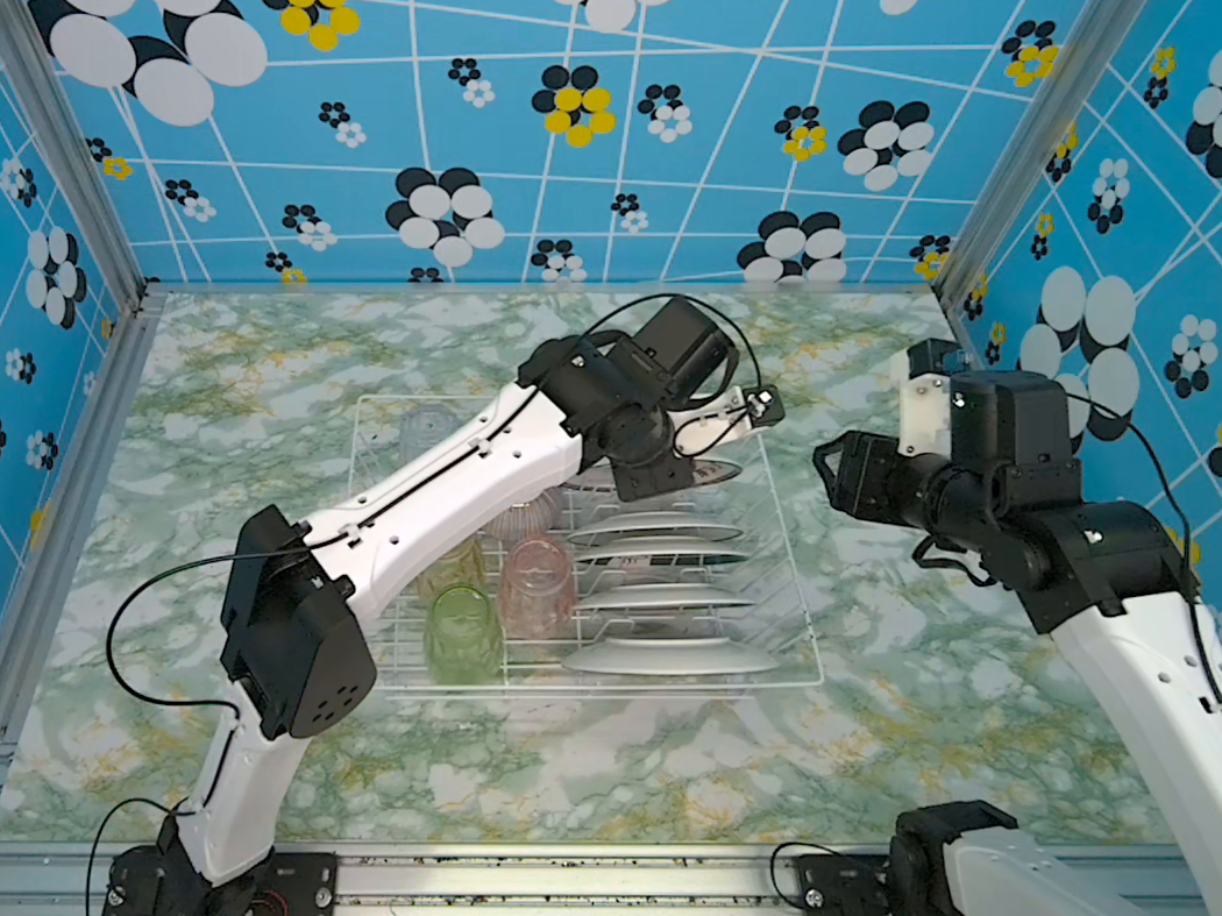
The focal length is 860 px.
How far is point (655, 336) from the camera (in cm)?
61.7
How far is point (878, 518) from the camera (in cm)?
66.0
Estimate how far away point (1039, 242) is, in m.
1.07
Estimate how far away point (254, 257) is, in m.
1.23
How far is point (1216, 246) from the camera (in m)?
0.82
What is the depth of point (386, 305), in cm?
120.6
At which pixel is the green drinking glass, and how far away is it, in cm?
(460, 652), 79.5 cm
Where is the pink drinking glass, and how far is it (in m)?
(527, 594), 0.822 m
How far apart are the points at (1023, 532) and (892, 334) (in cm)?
72.1
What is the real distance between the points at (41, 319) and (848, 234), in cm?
107.0
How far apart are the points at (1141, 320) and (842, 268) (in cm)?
38.3
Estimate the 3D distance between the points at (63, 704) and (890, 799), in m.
0.81
